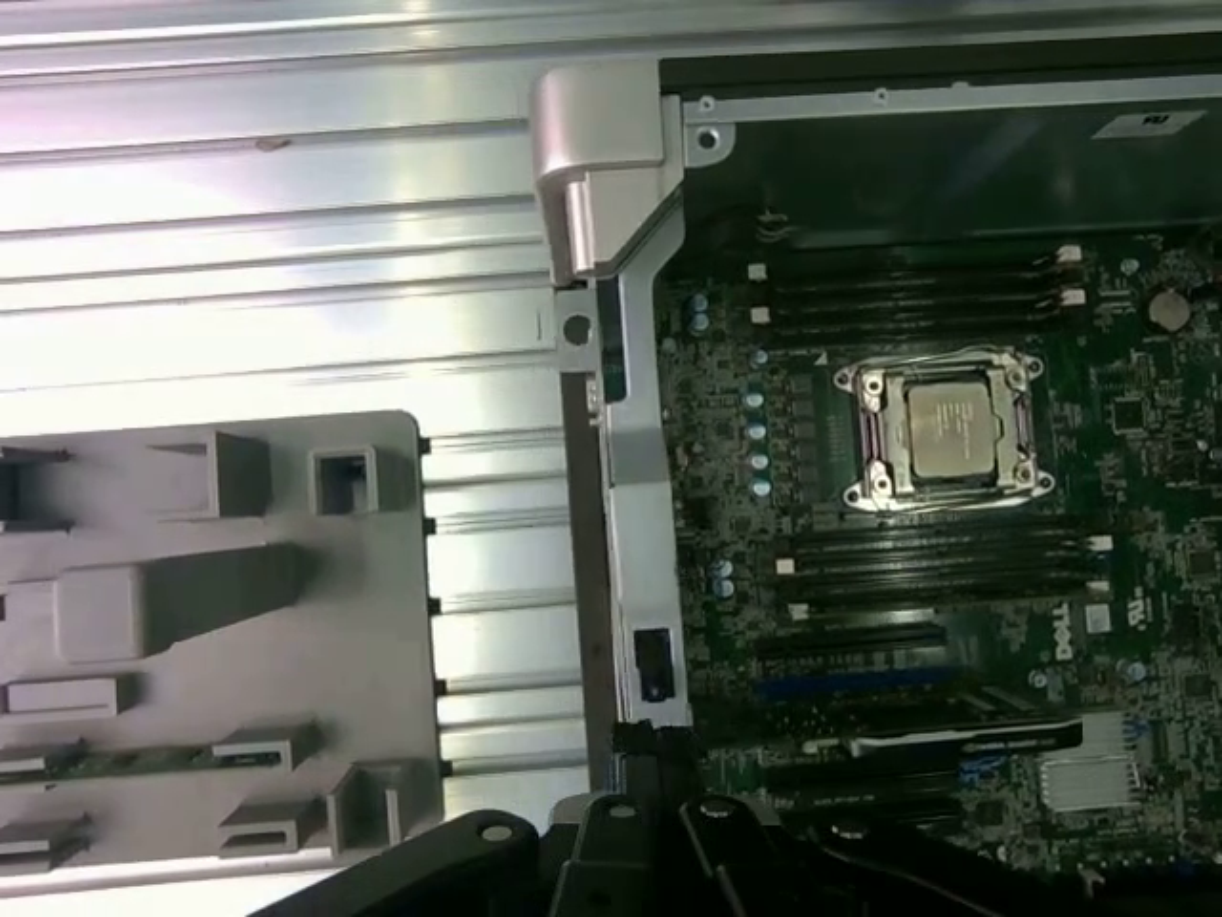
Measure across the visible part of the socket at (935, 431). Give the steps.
True size ≈ 8.5 cm
Opposite edges: (857, 436), (1033, 425)
Size in pixels = √((1033 − 857)² + (436 − 425)²) = 176 px
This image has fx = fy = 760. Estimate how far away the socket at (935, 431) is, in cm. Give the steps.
Distance from the camera = focal length × true size / size in pixels = 760 × 8.5 / 176 = 36.7 cm
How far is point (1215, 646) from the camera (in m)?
0.359
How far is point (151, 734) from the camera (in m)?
0.359
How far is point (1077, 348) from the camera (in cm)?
36.3
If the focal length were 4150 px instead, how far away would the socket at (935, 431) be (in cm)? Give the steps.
Distance from the camera = focal length × true size / size in pixels = 4150 × 8.5 / 176 = 200.4 cm
